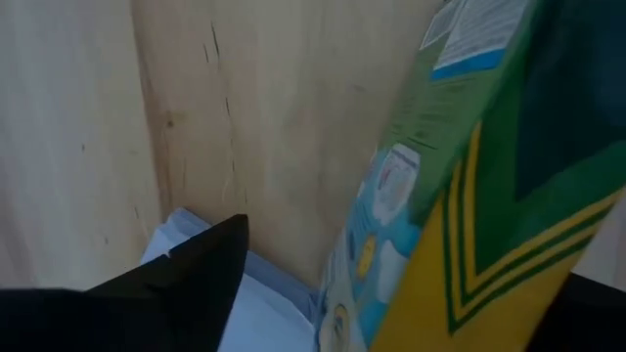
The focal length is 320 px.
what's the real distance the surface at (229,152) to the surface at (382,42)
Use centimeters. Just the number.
7.2
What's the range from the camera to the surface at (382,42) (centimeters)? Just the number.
11.7
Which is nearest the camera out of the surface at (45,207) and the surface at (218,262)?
surface at (218,262)
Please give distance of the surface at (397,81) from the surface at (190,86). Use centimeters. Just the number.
8.0
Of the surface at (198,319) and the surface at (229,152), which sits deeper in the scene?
surface at (229,152)
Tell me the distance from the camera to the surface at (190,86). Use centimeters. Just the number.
12.3
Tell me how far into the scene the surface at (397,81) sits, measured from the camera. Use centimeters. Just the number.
11.9
